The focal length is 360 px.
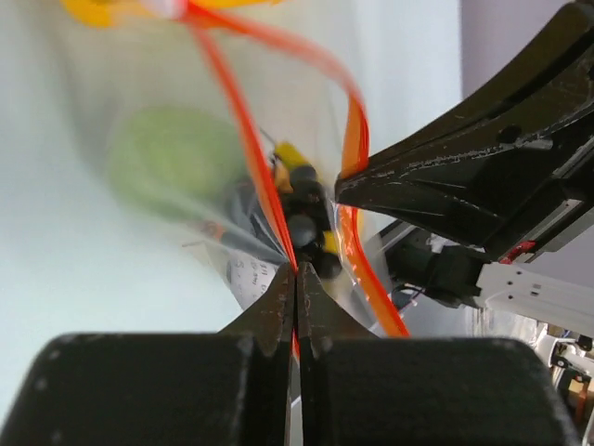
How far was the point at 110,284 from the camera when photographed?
30.8 centimetres

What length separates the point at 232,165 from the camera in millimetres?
358

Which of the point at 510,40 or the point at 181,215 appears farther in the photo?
the point at 510,40

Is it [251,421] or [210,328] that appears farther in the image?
[210,328]

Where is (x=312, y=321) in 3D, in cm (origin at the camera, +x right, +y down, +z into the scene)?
(0.3, 2.4, 8.5)

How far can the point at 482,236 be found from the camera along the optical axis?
0.169 metres

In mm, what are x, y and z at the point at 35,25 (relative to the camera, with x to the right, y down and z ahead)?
(-178, -132, 248)

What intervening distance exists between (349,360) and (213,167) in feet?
1.083

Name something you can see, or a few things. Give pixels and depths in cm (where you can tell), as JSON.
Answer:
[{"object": "blurred green fruit", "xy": [176, 158], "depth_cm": 32.9}, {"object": "zipper", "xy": [251, 158]}]

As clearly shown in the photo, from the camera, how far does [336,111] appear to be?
0.459m

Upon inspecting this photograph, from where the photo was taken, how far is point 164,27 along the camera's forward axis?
30.4cm

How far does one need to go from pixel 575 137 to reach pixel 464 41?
660 mm

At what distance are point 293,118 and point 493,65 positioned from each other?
1.553 ft

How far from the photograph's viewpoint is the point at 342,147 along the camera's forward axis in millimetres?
474

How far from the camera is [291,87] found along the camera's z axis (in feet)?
1.329

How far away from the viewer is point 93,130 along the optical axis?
281mm

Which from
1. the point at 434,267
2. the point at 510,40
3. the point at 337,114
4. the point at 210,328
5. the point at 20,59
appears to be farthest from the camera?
the point at 510,40

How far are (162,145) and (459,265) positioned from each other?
0.427 meters
